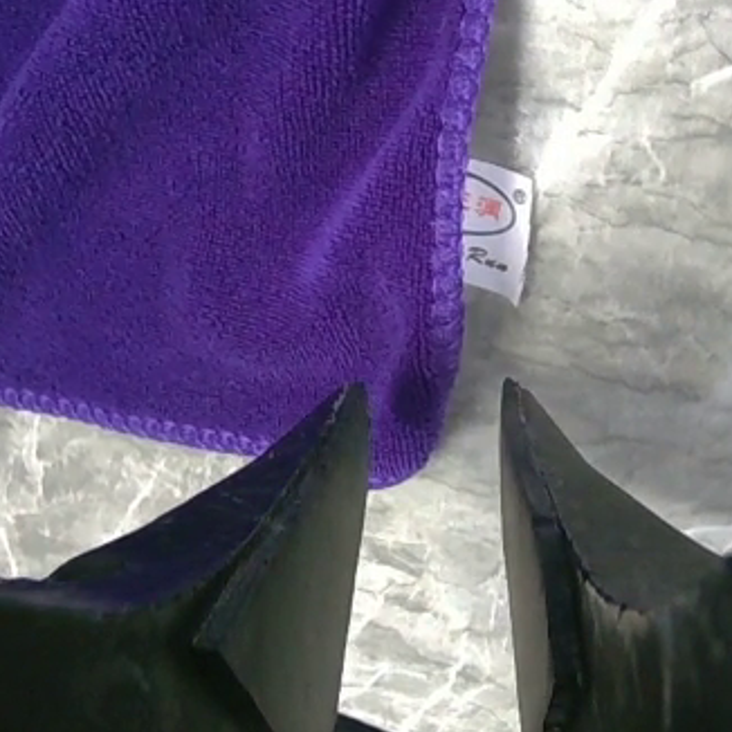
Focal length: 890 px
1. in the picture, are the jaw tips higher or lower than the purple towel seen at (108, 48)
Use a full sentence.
The jaw tips are lower in the picture.
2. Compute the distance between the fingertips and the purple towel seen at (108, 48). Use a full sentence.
The straight-line distance between the gripper tips and the purple towel is 0.085 m.
